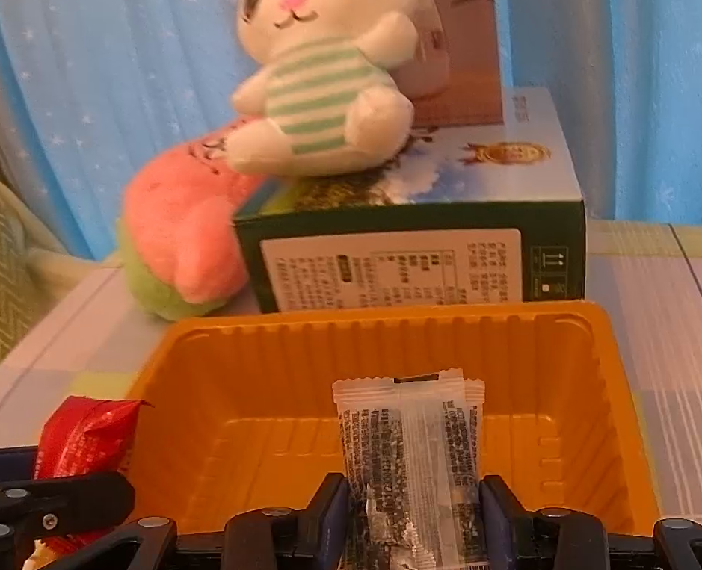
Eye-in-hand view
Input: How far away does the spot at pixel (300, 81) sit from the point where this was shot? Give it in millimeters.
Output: About 309 millimeters.
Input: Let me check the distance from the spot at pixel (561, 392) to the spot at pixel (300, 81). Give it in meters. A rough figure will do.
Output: About 0.23 meters.
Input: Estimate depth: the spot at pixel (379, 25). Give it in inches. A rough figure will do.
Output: About 12 inches.
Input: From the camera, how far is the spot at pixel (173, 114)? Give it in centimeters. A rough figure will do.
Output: About 86 centimeters.
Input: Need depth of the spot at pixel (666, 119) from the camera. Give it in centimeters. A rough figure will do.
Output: About 53 centimeters.
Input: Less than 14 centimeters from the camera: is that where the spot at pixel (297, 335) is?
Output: No.
